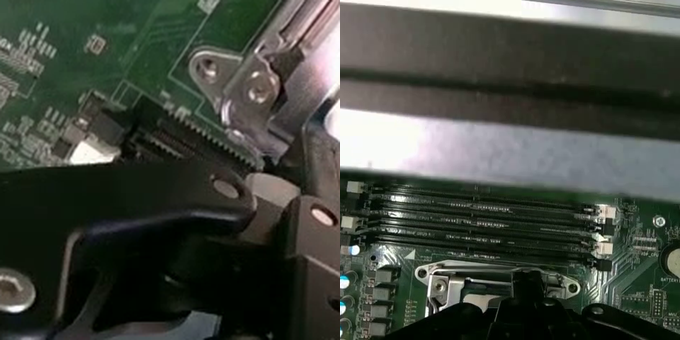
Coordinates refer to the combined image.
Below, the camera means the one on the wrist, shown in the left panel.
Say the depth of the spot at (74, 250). 8.7cm
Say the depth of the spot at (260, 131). 16.3cm
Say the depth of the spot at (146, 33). 16.0cm
